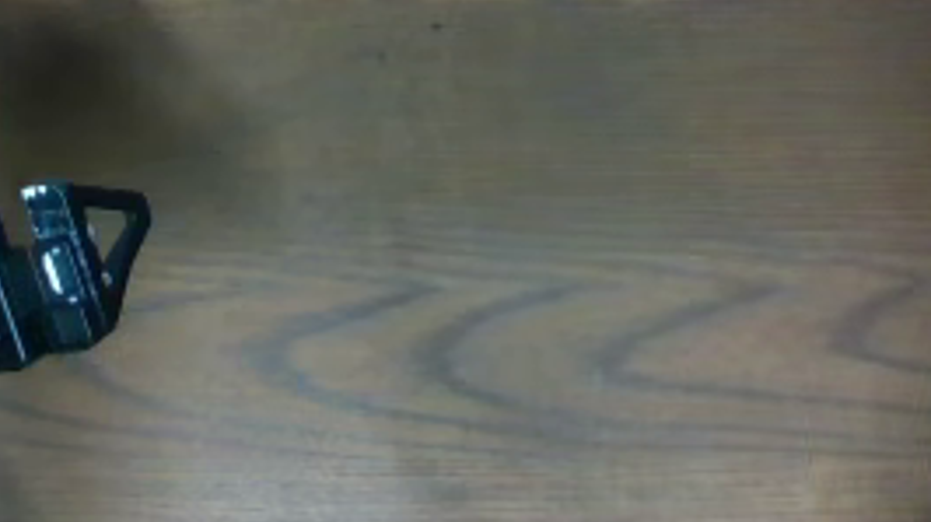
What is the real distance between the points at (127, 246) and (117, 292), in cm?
2.7
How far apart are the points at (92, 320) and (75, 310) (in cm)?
0.8
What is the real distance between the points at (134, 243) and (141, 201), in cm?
2.1
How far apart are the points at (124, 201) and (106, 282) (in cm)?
3.8
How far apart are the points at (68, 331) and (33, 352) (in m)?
0.016
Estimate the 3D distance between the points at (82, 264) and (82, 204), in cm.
2.5
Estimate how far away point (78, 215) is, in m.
0.635
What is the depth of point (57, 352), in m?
0.643
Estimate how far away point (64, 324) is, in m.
0.637
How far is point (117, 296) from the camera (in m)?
0.656
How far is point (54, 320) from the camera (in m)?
0.639
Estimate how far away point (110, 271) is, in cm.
66.8
